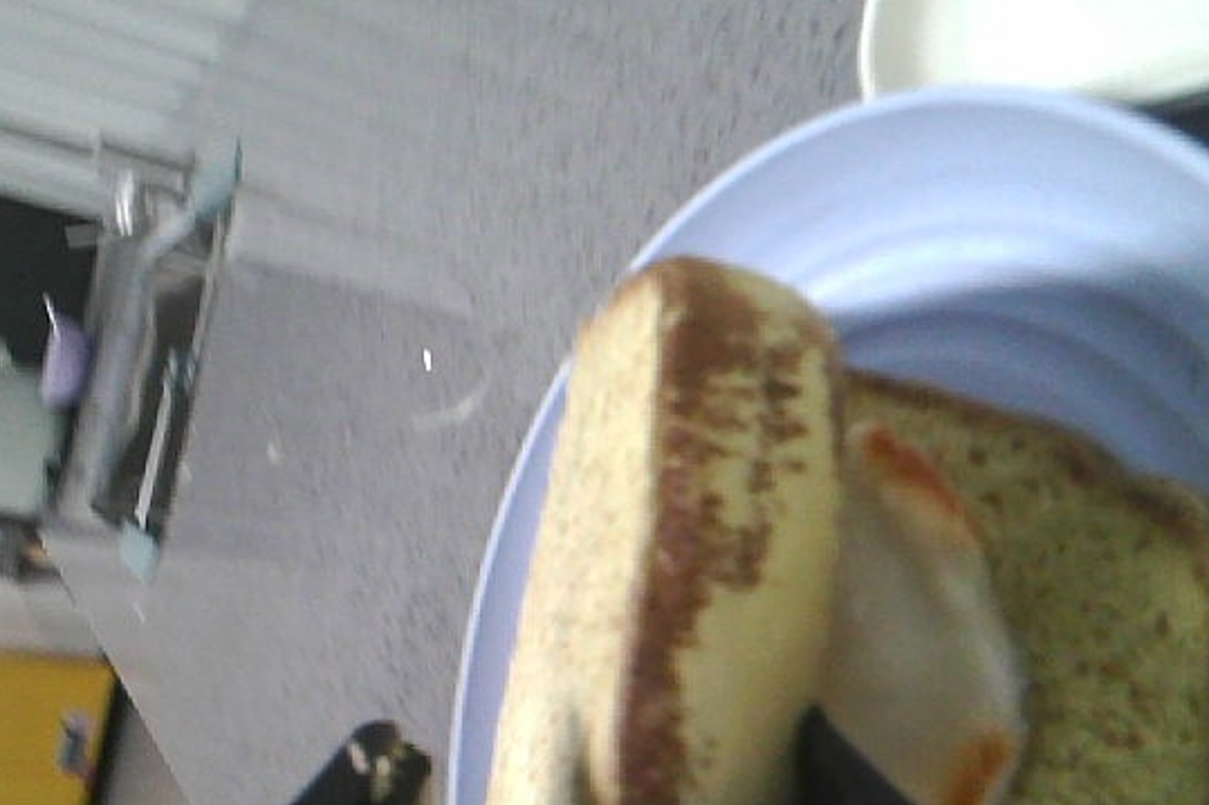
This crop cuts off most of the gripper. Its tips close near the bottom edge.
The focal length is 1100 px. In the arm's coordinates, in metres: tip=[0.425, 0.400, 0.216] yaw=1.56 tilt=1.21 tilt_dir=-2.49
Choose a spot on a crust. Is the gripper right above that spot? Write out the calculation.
Crust: pixel (674, 658)
Going straight down, the gripper lands at: (593, 799)
Offset right in the image ≈ 0.024 m
Offset up in the image ≈ 0.007 m
Image right, in the arm's axes = (cos(yaw), sin(yaw)) = (cos(1.56), sin(1.56)) = (0.011, 1.000)
Image up, in the arm's axes = (-sin(yaw), cos(yaw)) = (-1.000, 0.011)
Move = offset right × image right + offset up × image up = 0.024 × (0.011, 1.000) + 0.007 × (-1.000, 0.011) = (-0.007, 0.024) m
Target = tip + move = (0.425, 0.400) + (-0.007, 0.024) = (0.418, 0.424) m
Distance to move = √((-0.007)² + 0.024²) = 0.025 m
Lined up (within 0.02 m)? 0.025 ≥ 0.02, so no
